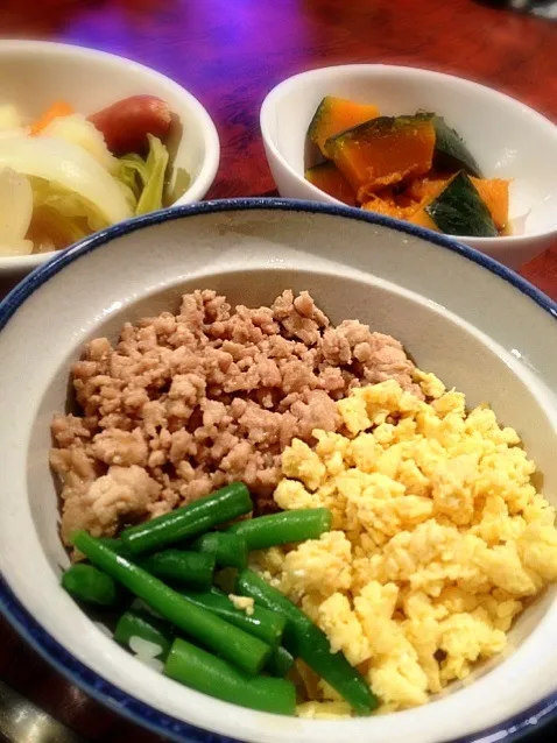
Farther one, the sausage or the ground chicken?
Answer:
sausage
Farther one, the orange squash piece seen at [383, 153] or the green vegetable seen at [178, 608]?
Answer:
orange squash piece
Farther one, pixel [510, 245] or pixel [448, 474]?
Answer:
pixel [510, 245]
